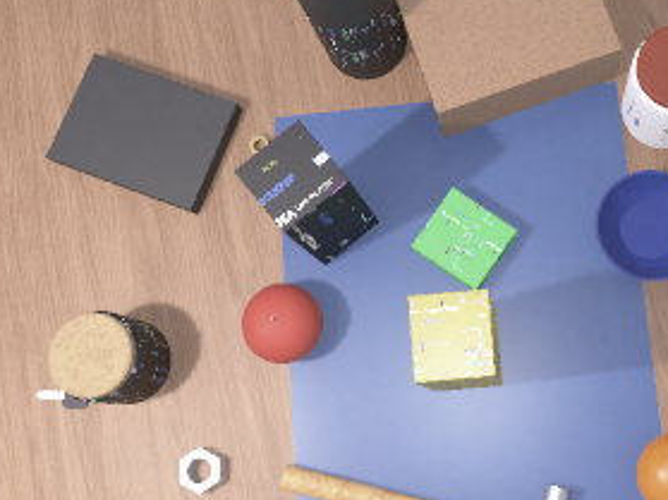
[request] Camera-to-point (365, 25) range? (Unit: cm) A rough figure will do. Leave out the unit.
[reply] 107
[request] Camera-to-point (441, 364) range? (Unit: cm) A rough figure will do. Leave out the unit.
[reply] 95
[request] Camera-to-point (480, 87) range? (Unit: cm) A rough figure will do. Leave out the unit.
[reply] 109
[request] Camera-to-point (408, 273) range? (Unit: cm) A rough figure will do. Leave out the unit.
[reply] 117
